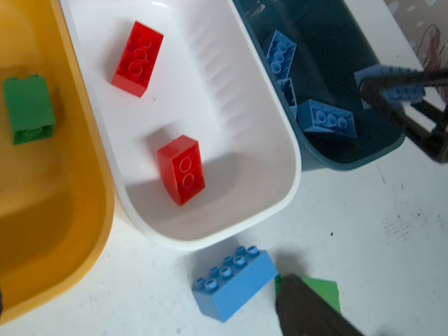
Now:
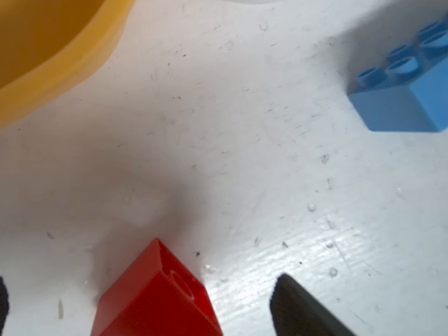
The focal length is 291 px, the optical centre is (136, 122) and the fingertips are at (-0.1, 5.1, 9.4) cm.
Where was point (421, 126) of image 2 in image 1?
[218, 318]
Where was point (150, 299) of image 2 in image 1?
out of view
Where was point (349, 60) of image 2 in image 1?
[193, 269]
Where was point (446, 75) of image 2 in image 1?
[227, 291]
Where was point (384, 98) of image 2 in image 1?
[204, 299]
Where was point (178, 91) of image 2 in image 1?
[102, 279]
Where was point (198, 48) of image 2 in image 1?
[117, 252]
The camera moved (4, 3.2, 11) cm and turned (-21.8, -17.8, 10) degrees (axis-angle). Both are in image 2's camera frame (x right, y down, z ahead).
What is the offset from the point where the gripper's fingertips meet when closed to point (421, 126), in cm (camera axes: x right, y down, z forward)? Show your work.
Match in image 1: (218, 318)
Lens distortion: small
Corrected for the turn = (218, 318) rotated by (21.8, 17.8, -10) degrees = (331, 178)
Shift in x = 331 - 421 = -90 px
Pixels from centre = 331 - 136 = 195 px
Depth = (focal length * move right - pixels from centre * move ahead) / shift = (291 * 4 - 195 * 11) / (-90) = (1164 - 2145) / (-90) = -981 / (-90) = 10.9 cm
Right of the camera = (x - centre x) * depth / focal length = (421 - 136) * 10.9 / 291 = 10.7 cm
Down from the camera = (y - centre y) * depth / focal length = (126 - 122) * 10.9 / 291 = 0.1 cm
From the fingertips = (right, down, depth) - fingertips = (10.7, 0.1, 10.9) - (-0.1, 5.1, 9.4) = (10.8, -5.0, 1.5) cm
Between the fingers? no
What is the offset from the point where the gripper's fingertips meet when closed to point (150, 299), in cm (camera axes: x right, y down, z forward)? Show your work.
Match in image 1: out of view, so can't triangulate
Estimated depth ~ 10.3 cm
Right of the camera ~ 0.5 cm
Down from the camera ~ 5.9 cm
From the fingertips = (right, down, depth) - fingertips = (0.5, 5.9, 10.3) - (-0.1, 5.1, 9.4) = (0.6, 0.8, 0.9) cm
Between the fingers? maybe
